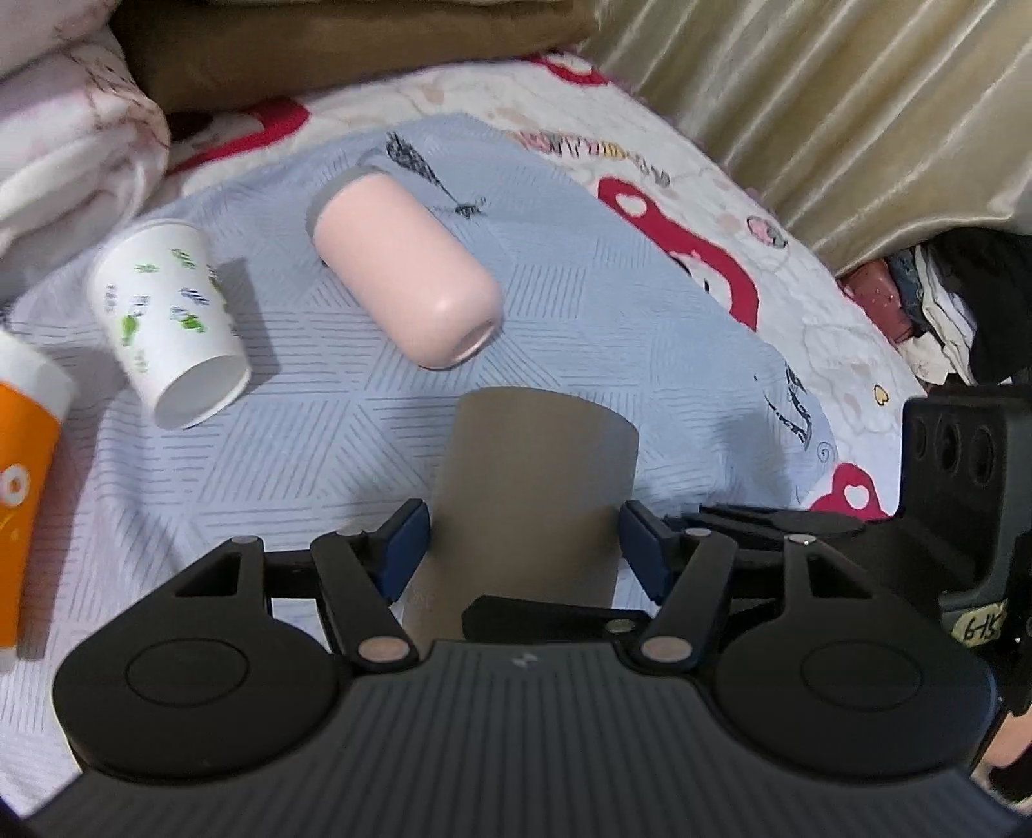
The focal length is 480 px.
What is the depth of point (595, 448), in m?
0.14
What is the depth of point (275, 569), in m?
0.09
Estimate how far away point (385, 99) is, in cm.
39.5
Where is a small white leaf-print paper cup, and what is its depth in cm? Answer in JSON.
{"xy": [152, 286], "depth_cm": 15.0}
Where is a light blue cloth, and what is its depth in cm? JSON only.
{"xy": [338, 428], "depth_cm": 21.6}
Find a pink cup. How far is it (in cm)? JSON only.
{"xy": [435, 301], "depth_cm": 21.6}
